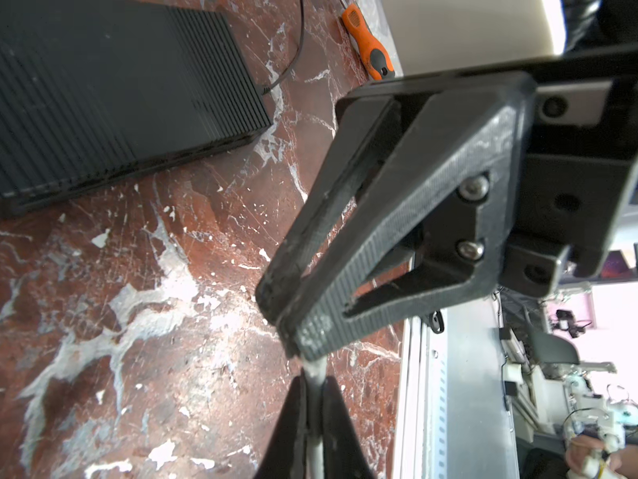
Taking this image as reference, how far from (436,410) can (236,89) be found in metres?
0.390

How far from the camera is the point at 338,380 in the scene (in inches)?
8.59

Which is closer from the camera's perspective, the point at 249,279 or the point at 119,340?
the point at 119,340

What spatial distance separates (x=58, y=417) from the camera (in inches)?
3.89

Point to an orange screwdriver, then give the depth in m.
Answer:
(369, 45), 0.348 m

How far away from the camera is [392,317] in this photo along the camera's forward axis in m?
0.085

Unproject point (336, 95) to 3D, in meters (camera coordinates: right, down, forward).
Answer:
(0.019, -0.150, 0.300)

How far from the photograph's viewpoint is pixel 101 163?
10.1 cm

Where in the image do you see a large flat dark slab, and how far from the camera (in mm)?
(78,104), 99 mm

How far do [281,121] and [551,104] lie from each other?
18.5cm

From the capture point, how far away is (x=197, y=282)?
0.147 m

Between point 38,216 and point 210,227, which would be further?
point 210,227

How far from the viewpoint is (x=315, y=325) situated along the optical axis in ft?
0.225

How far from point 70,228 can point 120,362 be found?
58 mm

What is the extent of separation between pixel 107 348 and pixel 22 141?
0.078 metres

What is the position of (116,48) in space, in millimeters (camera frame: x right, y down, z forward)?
(-86, -76, 112)

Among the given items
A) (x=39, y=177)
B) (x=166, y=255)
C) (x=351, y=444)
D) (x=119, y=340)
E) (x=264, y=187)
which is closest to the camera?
(x=351, y=444)

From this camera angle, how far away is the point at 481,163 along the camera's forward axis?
0.071 m

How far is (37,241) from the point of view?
0.338 feet
